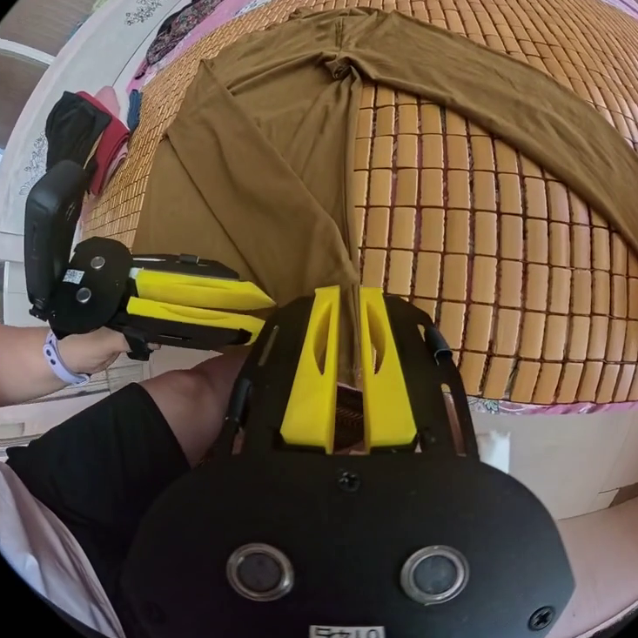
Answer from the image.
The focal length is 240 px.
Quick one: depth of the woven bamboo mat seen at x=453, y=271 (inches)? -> About 8 in
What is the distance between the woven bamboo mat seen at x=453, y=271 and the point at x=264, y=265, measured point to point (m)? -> About 0.21 m
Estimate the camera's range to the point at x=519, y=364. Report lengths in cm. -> About 17 cm
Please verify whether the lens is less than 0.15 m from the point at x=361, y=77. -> No
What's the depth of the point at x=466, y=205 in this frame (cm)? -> About 18 cm
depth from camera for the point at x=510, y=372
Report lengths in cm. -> About 18 cm
